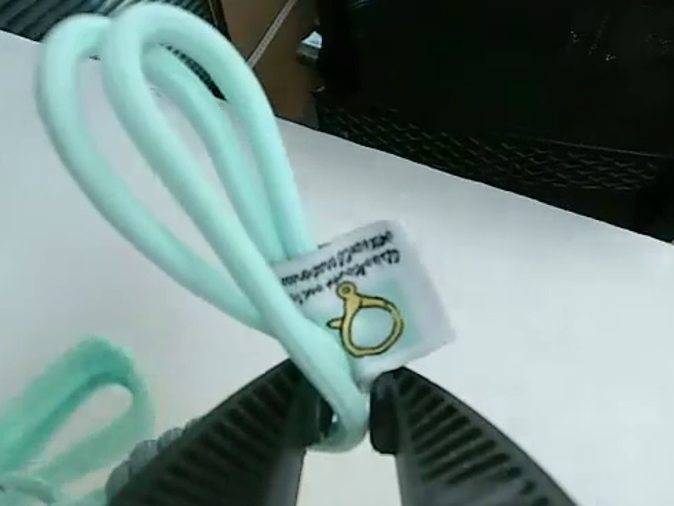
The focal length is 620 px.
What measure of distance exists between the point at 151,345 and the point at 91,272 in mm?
68

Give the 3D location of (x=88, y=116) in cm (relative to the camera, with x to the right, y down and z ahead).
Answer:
(-18.6, -10.3, 48.8)

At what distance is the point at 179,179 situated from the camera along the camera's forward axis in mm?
110

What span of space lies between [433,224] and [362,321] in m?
0.323

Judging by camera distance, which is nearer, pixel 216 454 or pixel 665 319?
pixel 216 454

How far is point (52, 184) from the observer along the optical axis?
1.469 feet

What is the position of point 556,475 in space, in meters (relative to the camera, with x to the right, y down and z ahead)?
(0.124, 0.125, 0.340)

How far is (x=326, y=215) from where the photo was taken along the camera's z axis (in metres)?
0.440

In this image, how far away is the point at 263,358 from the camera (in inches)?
14.89

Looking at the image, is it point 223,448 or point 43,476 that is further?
point 43,476

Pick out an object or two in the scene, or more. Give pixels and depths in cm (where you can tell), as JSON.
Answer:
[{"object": "white tag", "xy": [361, 299], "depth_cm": 12.4}, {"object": "dark mesh chair", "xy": [556, 57]}]

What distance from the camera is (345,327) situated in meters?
0.125

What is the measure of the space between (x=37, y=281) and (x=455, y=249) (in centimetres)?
27.0

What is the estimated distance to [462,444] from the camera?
0.101 m

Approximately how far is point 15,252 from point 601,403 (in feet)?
1.245

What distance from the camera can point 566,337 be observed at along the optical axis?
0.390 meters

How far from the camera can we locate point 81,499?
33.3cm
